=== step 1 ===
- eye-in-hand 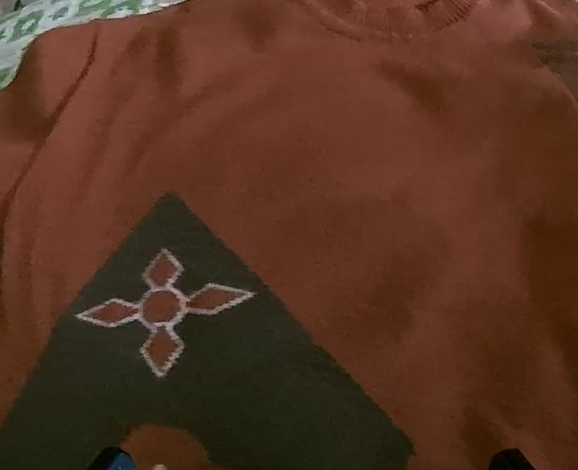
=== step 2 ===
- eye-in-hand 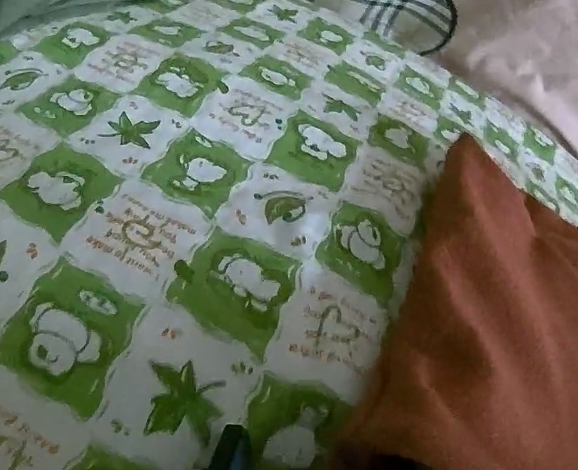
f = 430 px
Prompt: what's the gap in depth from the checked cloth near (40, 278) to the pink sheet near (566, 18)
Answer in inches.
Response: Looks like 6.3 inches.

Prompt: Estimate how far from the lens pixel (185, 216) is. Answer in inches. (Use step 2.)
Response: Roughly 6.6 inches.

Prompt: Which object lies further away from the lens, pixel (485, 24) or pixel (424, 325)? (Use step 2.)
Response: Pixel (485, 24) is deeper.

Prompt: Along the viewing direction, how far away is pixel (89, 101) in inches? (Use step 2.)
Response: Maybe 7.7 inches.

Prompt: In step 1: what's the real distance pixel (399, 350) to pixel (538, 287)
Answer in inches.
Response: About 3.0 inches, straight-line.

